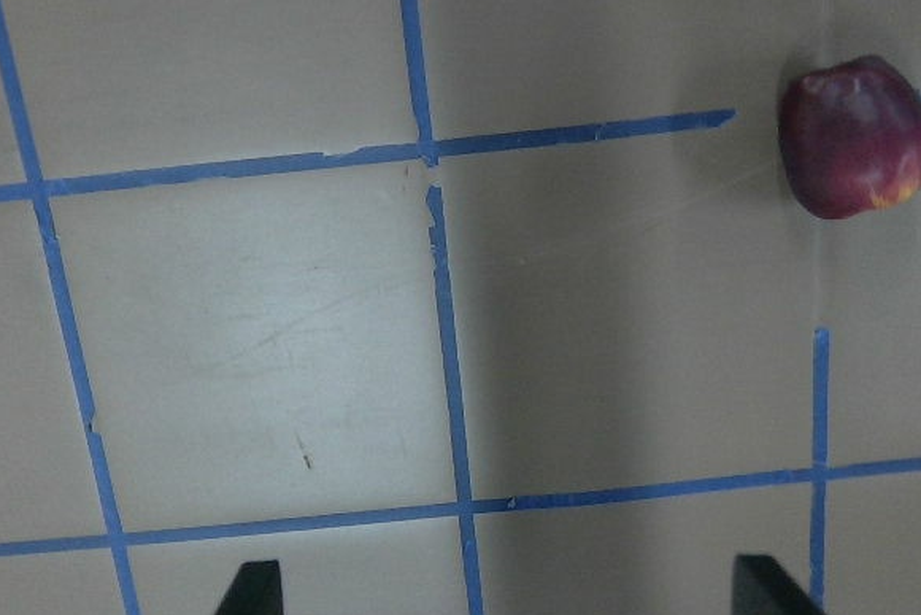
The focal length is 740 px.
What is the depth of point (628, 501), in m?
0.500
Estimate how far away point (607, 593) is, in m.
0.517
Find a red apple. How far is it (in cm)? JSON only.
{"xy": [856, 126], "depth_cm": 38.5}
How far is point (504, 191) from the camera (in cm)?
44.9
